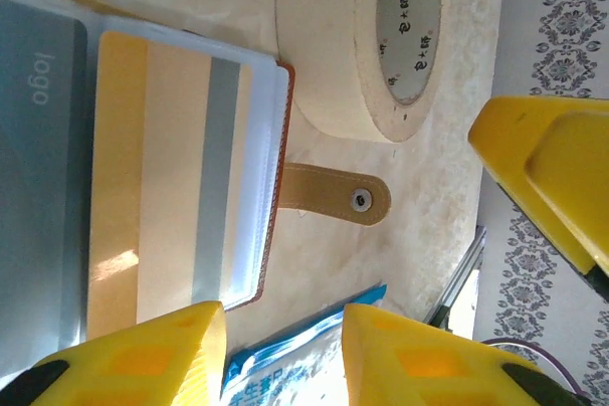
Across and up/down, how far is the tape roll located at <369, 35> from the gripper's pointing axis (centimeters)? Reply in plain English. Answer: In gripper coordinates, pointing the fingers straight at the tape roll located at <369, 35> calls for a shift of 3.2 centimeters to the right and 5.5 centimeters up.
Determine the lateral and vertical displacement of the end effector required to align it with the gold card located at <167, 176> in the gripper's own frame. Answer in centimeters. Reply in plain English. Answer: The in-plane displacement from the gripper axis to the gold card located at <167, 176> amounts to 3.5 centimeters to the left and 2.1 centimeters up.
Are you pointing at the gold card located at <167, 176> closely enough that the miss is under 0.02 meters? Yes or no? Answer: no
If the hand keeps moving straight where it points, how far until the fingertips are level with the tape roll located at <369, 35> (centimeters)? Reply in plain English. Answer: The approach-axis offset between the TCP and the tape roll located at <369, 35> is 9.1 centimeters.
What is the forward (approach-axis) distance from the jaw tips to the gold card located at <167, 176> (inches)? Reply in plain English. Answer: The axial distance from the jaws to the gold card located at <167, 176> is 1.4 inches.
